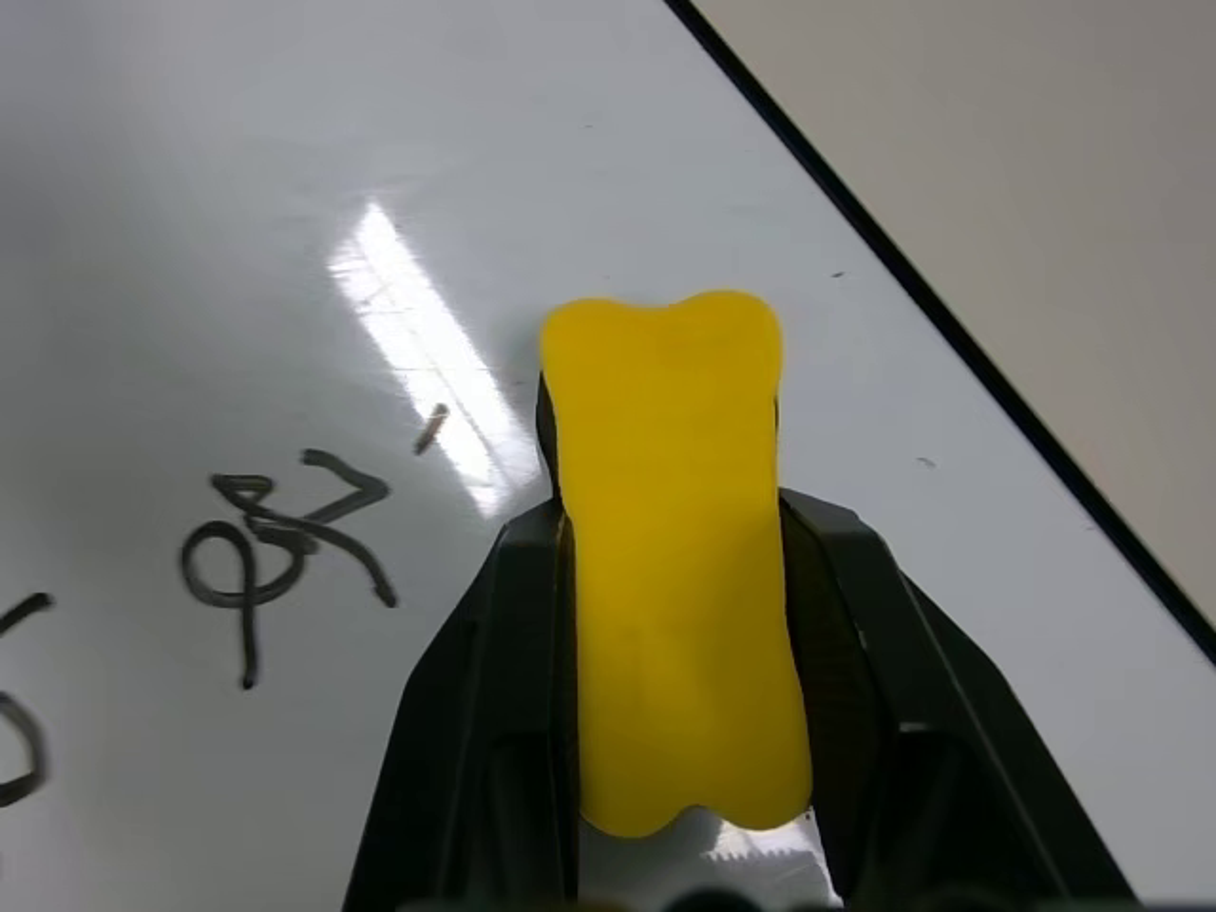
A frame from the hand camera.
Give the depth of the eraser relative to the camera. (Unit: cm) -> 8.4
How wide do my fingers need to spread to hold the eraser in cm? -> 2.4
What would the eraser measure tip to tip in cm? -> 5.8
